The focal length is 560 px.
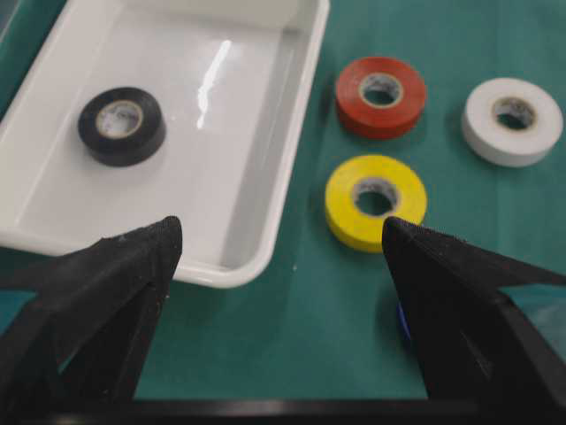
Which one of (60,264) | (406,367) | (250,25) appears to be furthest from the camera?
(250,25)

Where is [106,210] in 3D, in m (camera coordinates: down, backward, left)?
(0.002, -0.433, 0.130)

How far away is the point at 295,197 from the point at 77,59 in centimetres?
23.1

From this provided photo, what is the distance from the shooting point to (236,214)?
0.431 m

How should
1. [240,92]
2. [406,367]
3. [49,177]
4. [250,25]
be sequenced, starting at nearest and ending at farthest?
[406,367]
[49,177]
[240,92]
[250,25]

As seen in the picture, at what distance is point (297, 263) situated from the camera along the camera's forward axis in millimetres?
412

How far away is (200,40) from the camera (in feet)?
1.696

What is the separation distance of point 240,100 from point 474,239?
222mm

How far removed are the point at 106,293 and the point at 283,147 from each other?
31.1cm

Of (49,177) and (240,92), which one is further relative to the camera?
(240,92)

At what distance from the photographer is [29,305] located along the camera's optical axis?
3.79 inches

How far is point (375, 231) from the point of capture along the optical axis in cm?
40.3

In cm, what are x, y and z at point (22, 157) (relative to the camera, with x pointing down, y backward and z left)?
(-3.9, -43.5, 19.6)

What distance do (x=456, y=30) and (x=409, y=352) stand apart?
0.308 meters

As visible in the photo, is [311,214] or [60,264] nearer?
[60,264]

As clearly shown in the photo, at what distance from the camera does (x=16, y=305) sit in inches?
3.78

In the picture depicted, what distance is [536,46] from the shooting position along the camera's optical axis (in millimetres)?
510

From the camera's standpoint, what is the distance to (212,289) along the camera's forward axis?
40.3 cm

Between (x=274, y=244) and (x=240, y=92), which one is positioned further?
(x=240, y=92)

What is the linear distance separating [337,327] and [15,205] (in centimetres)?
25.8

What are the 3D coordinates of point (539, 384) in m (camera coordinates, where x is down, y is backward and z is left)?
(0.028, -0.087, -0.041)

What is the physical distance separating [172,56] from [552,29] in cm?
35.1

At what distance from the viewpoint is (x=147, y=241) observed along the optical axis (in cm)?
13.7
